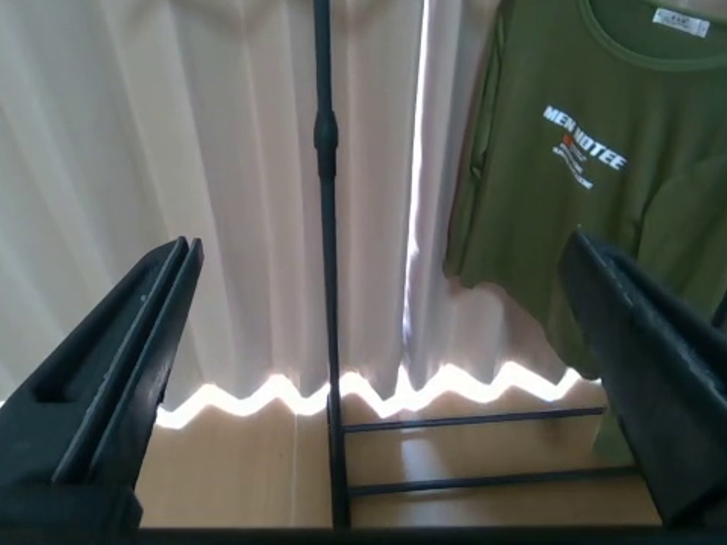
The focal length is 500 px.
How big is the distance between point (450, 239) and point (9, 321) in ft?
3.275

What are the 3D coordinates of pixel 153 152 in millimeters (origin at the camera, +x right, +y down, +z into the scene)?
(-374, -215, 862)

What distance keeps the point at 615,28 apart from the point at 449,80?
0.783ft

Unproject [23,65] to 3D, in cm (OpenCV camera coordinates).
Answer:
(-53.3, -32.4, 74.5)

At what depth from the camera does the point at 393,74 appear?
0.792 metres

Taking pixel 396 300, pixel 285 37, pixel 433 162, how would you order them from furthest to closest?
pixel 396 300
pixel 433 162
pixel 285 37

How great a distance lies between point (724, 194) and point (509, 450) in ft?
2.602

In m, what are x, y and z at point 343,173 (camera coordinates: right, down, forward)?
(-0.041, -0.187, 0.930)

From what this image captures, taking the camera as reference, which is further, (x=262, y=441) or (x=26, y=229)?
(x=262, y=441)

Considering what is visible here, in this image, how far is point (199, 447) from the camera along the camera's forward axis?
1193mm

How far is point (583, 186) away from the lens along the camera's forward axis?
2.413ft

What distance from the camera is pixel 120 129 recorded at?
32.84 inches

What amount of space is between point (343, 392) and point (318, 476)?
23.3 centimetres

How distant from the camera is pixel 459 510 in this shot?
107.9 centimetres

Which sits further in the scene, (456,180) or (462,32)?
(456,180)

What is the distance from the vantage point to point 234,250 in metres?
0.991

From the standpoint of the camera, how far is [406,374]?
127.5cm

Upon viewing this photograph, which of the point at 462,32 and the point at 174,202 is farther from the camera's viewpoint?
the point at 174,202

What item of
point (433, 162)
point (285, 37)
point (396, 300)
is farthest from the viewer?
point (396, 300)

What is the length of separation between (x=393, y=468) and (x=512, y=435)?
304mm

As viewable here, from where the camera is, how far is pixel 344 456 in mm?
1144

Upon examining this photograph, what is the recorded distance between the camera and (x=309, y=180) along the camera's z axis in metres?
0.900

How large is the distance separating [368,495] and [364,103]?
827 millimetres
